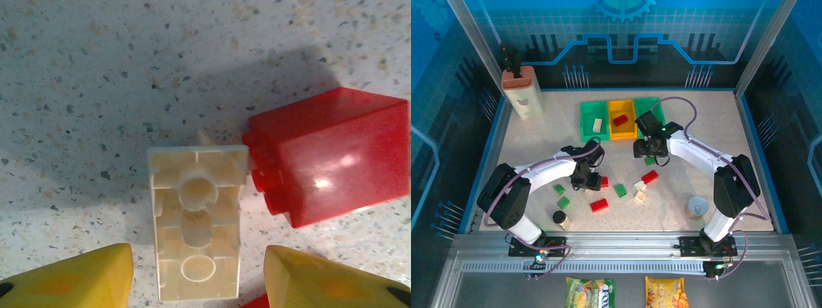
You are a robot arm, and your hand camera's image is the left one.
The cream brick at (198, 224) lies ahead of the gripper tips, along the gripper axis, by 7 millimetres.
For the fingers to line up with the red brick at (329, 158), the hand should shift 38 millimetres right.
